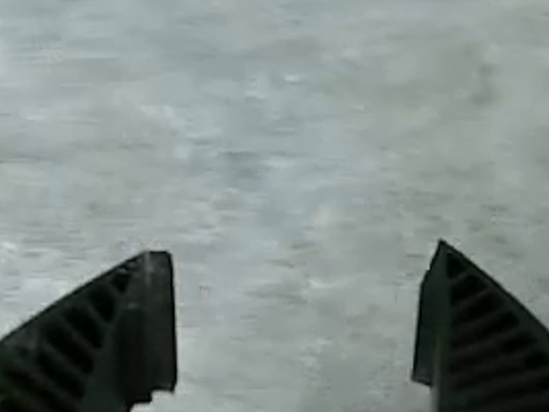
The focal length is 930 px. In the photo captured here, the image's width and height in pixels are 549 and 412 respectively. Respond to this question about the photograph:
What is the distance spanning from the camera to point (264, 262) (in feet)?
0.819

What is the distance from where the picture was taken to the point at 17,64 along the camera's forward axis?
22.2 centimetres

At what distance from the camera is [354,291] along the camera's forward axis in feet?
0.835

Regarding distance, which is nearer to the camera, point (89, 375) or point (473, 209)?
point (89, 375)

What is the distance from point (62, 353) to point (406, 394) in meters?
0.172

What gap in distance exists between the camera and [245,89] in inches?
8.97

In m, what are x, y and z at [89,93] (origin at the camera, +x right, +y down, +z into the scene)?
(-0.046, -0.027, 0.226)

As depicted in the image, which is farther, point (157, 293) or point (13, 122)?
point (13, 122)

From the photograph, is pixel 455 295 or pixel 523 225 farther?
pixel 523 225

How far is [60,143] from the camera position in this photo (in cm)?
23.2

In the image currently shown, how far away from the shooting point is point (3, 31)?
218 millimetres

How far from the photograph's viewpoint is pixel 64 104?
0.227m

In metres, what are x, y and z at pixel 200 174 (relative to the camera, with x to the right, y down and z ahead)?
(-0.019, -0.008, 0.237)

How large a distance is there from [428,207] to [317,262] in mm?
32

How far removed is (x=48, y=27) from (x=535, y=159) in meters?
0.125

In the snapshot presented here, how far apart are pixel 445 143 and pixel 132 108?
0.258 ft

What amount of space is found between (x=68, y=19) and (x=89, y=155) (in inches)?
1.40

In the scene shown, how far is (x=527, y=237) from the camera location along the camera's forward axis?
9.81 inches

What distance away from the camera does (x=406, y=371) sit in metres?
0.266

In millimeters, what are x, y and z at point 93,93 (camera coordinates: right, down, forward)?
(-45, -27, 226)

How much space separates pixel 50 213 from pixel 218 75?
58 millimetres
